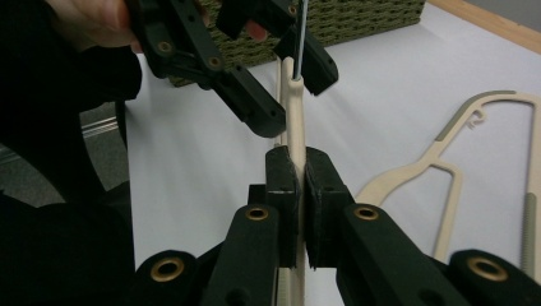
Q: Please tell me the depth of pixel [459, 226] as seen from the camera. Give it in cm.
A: About 20.7 cm.
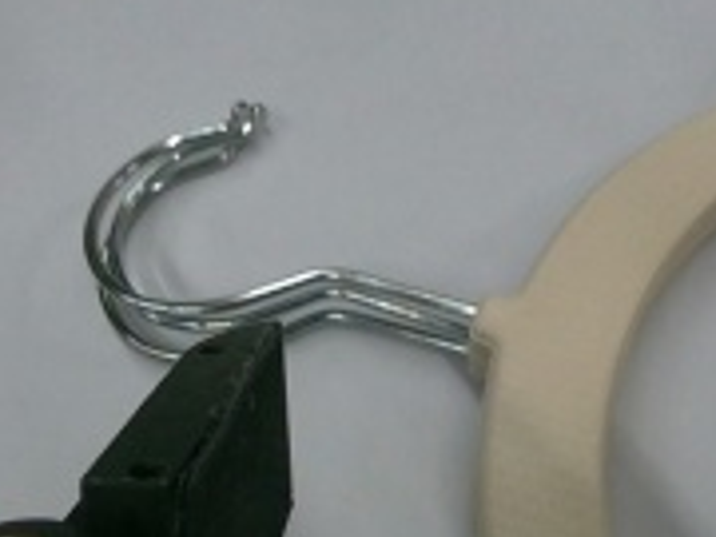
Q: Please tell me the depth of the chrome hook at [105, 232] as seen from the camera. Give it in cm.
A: About 17.5 cm.
